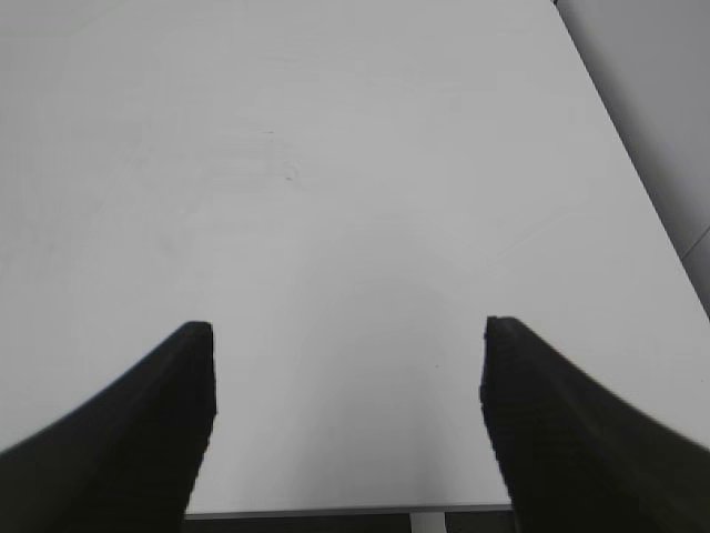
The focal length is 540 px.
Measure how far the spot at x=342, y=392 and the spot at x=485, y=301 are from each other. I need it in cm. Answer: Straight line: 12.7cm.
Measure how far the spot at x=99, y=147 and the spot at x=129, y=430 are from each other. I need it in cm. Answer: Straight line: 45.9cm.
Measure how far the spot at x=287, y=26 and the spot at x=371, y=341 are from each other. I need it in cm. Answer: Straight line: 39.4cm.
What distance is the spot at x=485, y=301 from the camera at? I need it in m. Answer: 0.404m.
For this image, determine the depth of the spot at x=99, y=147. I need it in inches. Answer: Somewhere near 18.9in.
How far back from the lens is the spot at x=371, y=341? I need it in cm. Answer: About 37.9cm from the camera.
